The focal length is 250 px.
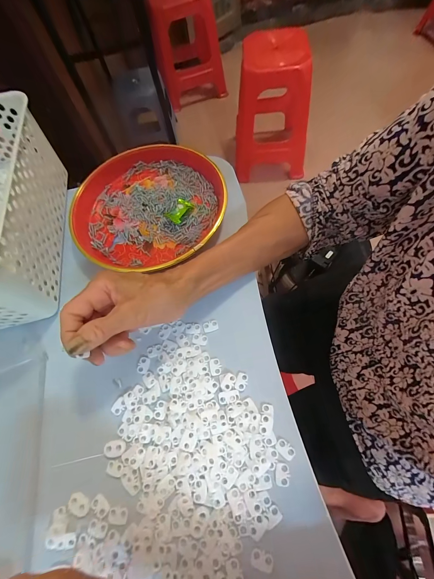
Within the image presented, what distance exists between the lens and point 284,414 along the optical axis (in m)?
0.250

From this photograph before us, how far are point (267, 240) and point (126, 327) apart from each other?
0.603 ft

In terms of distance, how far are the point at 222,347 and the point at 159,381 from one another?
8.0cm

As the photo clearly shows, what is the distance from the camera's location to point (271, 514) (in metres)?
0.216

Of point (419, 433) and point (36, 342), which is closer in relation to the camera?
point (419, 433)

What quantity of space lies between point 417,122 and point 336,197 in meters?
0.092

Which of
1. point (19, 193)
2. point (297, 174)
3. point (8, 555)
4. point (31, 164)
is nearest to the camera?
point (8, 555)

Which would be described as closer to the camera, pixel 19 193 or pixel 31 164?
pixel 19 193

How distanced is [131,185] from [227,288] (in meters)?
0.242

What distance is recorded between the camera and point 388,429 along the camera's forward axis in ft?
0.974

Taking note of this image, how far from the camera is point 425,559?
0.658 metres

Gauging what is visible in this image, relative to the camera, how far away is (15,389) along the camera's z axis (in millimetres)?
299

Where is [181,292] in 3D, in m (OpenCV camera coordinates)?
(-0.035, 0.003, 0.249)

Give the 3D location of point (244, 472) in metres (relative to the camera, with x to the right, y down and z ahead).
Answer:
(0.025, 0.172, 0.231)

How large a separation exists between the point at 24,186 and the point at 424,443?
533mm

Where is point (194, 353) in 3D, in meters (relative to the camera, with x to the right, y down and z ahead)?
(-0.026, 0.074, 0.288)

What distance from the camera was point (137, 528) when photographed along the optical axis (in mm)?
222

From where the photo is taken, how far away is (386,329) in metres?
0.305

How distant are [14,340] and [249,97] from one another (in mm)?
1271

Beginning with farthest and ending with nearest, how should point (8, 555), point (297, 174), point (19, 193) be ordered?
1. point (297, 174)
2. point (19, 193)
3. point (8, 555)

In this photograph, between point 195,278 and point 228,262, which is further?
point 228,262

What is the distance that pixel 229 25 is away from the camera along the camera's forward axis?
203.4 cm

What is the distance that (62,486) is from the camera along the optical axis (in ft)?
0.814
